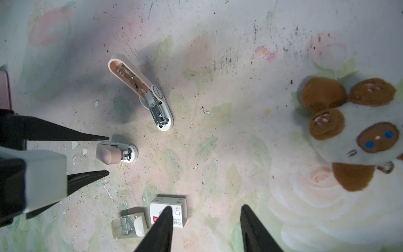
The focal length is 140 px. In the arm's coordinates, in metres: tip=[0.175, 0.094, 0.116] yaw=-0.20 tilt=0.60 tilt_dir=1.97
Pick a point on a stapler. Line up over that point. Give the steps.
Stapler: at (115, 152)
Going straight down, the gripper lands at: (231, 172)
Offset right in the image ≈ -0.164 m
Offset up in the image ≈ 0.024 m
Image right, in the arm's axes = (cos(yaw), sin(yaw)) = (cos(-0.20), sin(-0.20)) = (0.980, -0.199)
Image up, in the arm's axes = (-sin(yaw), cos(yaw)) = (0.199, 0.980)
Move = offset right · image right + offset up · image up = -0.164 · (0.980, -0.199) + 0.024 · (0.199, 0.980) = (-0.156, 0.056) m
Target = tip + move = (0.175, 0.094) + (-0.156, 0.056) = (0.019, 0.150) m
Length of the move = √((-0.156)² + 0.056²) = 0.166 m
Lined up before the move (within 0.02 m)? 0.166 ≥ 0.02, so no
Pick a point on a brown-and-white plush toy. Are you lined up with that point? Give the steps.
Brown-and-white plush toy: at (349, 135)
Going straight down, the gripper lands at: (231, 172)
Offset right in the image ≈ 0.113 m
Offset up in the image ≈ 0.048 m
Image right, in the arm's axes = (cos(yaw), sin(yaw)) = (cos(-0.20), sin(-0.20)) = (0.980, -0.199)
Image up, in the arm's axes = (-sin(yaw), cos(yaw)) = (0.199, 0.980)
Move = offset right · image right + offset up · image up = 0.113 · (0.980, -0.199) + 0.048 · (0.199, 0.980) = (0.120, 0.025) m
Target = tip + move = (0.175, 0.094) + (0.120, 0.025) = (0.295, 0.119) m
Length of the move = √(0.120² + 0.025²) = 0.123 m
Lined up (within 0.02 m)? 0.123 ≥ 0.02, so no
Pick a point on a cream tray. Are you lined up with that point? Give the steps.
Cream tray: at (128, 222)
Going straight down, the gripper lands at: (231, 172)
Offset right in the image ≈ -0.181 m
Offset up in the image ≈ -0.097 m
Image right, in the arm's axes = (cos(yaw), sin(yaw)) = (cos(-0.20), sin(-0.20)) = (0.980, -0.199)
Image up, in the arm's axes = (-sin(yaw), cos(yaw)) = (0.199, 0.980)
Move = offset right · image right + offset up · image up = -0.181 · (0.980, -0.199) + (-0.097) · (0.199, 0.980) = (-0.197, -0.059) m
Target = tip + move = (0.175, 0.094) + (-0.197, -0.059) = (-0.022, 0.035) m
Length of the move = √((-0.197)² + (-0.059)²) = 0.206 m
Lined up (within 0.02 m)? 0.206 ≥ 0.02, so no
